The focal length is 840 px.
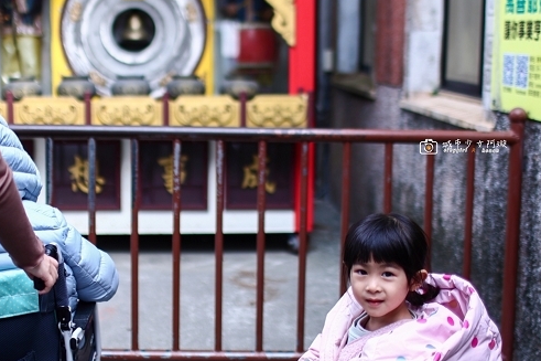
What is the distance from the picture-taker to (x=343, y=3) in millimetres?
8088

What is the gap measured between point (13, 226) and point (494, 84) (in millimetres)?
2842

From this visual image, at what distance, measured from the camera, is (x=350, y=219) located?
749 centimetres

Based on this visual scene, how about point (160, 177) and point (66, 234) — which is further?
point (160, 177)

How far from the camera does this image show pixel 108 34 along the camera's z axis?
6706 millimetres

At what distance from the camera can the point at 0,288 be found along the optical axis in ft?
7.10

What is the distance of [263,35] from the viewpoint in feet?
22.2

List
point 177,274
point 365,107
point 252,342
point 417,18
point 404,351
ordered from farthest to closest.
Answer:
point 365,107 > point 417,18 > point 252,342 > point 177,274 > point 404,351

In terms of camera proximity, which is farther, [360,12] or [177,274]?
[360,12]

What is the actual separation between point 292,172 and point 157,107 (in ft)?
3.71

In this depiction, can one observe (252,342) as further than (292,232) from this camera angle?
No

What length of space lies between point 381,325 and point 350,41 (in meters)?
6.14

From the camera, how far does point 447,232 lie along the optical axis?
15.9 feet

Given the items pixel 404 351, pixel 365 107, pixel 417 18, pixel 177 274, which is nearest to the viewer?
pixel 404 351

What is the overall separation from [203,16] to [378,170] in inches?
74.0

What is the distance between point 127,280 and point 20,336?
331 centimetres

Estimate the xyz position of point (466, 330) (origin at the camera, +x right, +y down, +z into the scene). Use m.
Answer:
(0.46, 0.35, 2.04)

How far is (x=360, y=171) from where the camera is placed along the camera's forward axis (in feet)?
23.2

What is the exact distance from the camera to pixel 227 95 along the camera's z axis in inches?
247

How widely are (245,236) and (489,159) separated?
10.2 feet

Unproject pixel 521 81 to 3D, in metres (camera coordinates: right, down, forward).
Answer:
(1.07, -0.43, 3.67)

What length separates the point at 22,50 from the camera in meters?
6.73

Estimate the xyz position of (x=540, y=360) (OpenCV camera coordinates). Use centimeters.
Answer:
(108, 72, 351)
